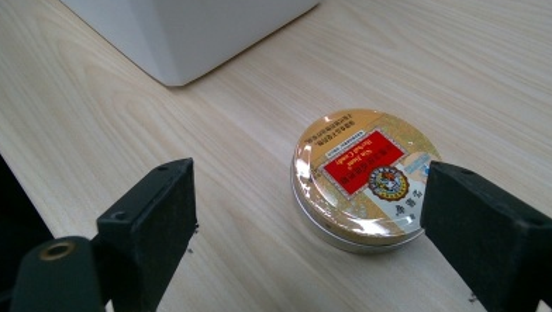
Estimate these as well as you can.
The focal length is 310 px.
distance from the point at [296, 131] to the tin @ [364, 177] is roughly 59 millimetres
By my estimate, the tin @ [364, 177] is 140 millimetres from the camera.
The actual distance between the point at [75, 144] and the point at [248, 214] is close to 113 millimetres.
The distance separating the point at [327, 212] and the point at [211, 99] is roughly 112 millimetres.
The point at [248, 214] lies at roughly 156 millimetres from the camera.
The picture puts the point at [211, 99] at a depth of 200 millimetres.
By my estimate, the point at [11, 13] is 252 millimetres from the camera.
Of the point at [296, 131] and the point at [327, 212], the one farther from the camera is the point at [296, 131].
